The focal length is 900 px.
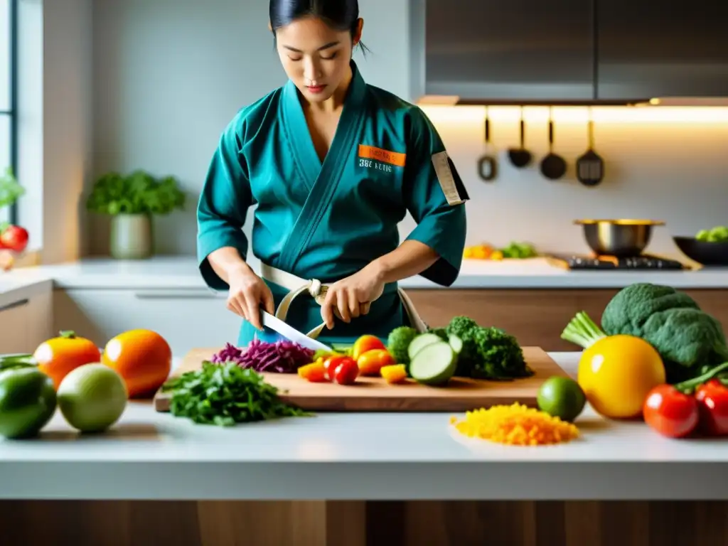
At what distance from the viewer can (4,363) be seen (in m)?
1.25

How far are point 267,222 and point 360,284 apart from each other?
1.15 feet

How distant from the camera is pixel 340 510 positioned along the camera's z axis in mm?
1176

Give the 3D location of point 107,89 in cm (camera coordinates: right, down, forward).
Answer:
(-105, -75, 367)

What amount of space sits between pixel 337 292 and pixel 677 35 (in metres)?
2.19

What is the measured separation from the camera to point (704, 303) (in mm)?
2947

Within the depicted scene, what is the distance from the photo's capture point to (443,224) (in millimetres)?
1772

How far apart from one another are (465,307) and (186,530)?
6.21 feet

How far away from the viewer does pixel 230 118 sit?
364 centimetres

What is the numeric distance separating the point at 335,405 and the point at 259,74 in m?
2.59

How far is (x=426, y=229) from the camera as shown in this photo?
1.77 m

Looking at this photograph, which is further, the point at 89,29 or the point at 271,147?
the point at 89,29

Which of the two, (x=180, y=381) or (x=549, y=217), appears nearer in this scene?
(x=180, y=381)

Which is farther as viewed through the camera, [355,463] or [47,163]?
[47,163]

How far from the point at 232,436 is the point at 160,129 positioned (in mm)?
2750

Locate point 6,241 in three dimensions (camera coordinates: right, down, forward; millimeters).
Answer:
(-1149, -102, 2879)

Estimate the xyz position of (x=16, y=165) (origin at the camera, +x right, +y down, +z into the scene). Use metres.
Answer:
(-1.25, -0.39, 3.23)

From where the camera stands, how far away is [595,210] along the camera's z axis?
3.67 metres

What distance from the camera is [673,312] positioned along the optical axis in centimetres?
133

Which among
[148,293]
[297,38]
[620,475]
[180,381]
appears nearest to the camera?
[620,475]

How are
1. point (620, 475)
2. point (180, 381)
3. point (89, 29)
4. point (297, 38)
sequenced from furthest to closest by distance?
point (89, 29) → point (297, 38) → point (180, 381) → point (620, 475)

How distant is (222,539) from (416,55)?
7.92 feet

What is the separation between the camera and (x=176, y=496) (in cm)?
103
